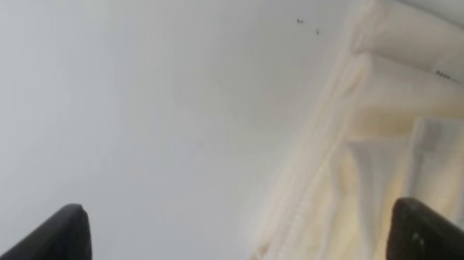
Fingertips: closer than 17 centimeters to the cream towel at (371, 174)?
Yes

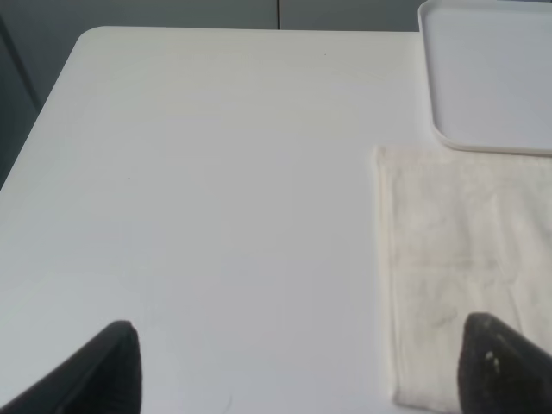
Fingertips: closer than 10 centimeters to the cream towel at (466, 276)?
No

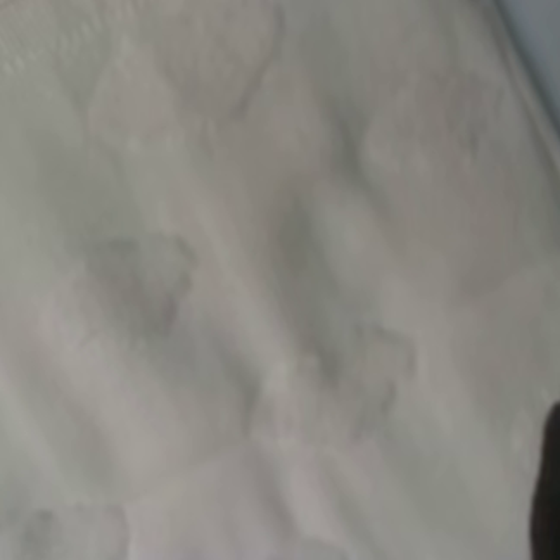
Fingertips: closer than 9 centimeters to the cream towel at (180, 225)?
No

